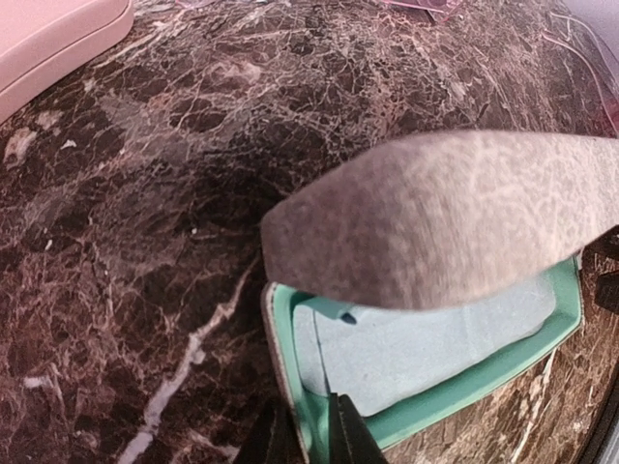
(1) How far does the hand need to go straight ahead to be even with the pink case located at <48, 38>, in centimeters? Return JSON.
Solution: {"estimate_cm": 3.0}
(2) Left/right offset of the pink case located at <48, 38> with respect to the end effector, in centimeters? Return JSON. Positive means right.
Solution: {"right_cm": -8.5}
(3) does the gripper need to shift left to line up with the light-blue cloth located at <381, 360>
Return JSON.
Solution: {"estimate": false}
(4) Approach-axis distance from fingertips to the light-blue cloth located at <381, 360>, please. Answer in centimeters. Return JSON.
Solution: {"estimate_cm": 1.8}
